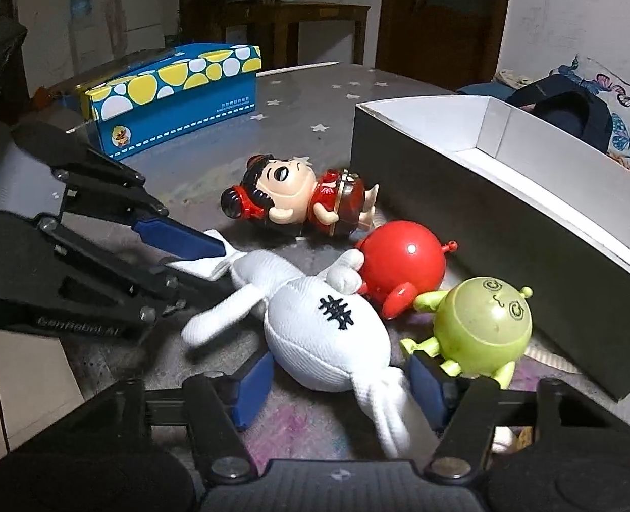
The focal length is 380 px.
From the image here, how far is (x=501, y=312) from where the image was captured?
5.87 inches

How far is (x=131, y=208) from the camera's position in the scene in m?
0.187

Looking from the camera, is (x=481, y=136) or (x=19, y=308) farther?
(x=481, y=136)

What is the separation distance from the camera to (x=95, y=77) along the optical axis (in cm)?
34.2

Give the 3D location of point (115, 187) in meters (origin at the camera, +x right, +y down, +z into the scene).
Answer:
(-0.107, -0.037, 0.179)

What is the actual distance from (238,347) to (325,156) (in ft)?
0.786

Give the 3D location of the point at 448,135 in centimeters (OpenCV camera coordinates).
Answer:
(14.0, -13.0, 36.8)

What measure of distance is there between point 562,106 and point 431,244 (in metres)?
1.282

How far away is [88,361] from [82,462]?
156 millimetres

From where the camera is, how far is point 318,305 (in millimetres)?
142

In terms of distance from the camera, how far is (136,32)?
3.286 meters

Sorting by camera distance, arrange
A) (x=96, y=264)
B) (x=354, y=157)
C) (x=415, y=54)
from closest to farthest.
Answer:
1. (x=96, y=264)
2. (x=354, y=157)
3. (x=415, y=54)

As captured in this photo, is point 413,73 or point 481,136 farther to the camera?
point 413,73

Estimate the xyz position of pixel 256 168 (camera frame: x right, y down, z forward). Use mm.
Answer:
(-39, -58, 244)

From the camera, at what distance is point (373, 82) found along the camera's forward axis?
2.117ft

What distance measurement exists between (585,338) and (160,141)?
17.65 inches

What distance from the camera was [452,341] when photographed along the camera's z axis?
156 millimetres

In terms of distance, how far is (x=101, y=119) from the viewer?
12.76 inches

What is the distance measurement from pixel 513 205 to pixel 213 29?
2724 mm

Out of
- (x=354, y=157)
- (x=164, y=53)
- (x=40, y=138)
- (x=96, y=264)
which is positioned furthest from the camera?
(x=164, y=53)

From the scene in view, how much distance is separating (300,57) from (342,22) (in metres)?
0.601

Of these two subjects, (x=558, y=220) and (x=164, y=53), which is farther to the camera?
(x=164, y=53)

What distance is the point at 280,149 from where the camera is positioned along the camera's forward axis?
0.383 metres
